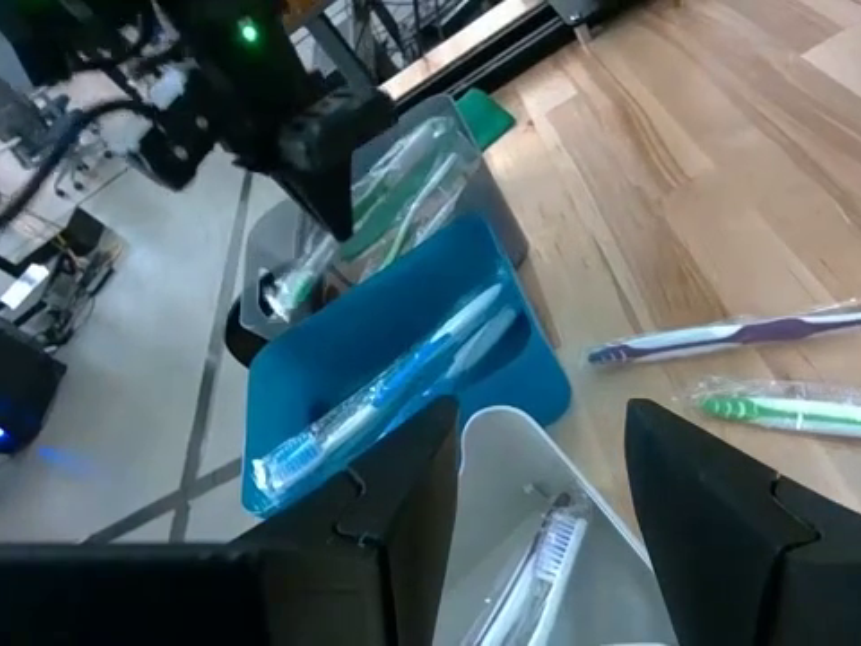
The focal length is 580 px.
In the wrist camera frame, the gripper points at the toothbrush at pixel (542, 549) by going down.
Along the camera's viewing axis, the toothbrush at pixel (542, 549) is twenty-five centimetres out.
